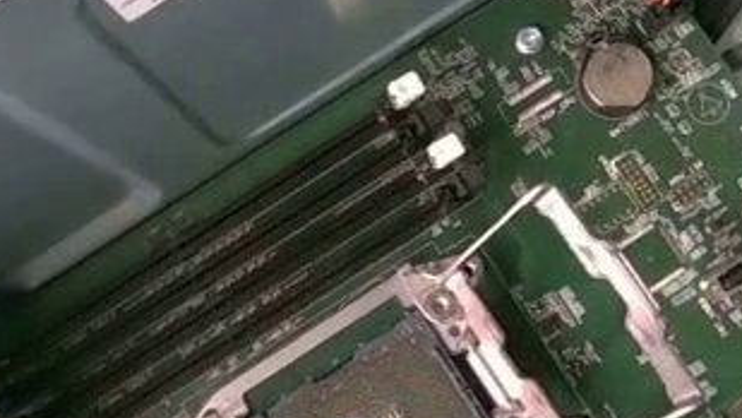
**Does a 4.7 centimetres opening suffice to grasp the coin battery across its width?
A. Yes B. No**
A. Yes

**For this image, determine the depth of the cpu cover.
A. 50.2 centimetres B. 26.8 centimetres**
B. 26.8 centimetres

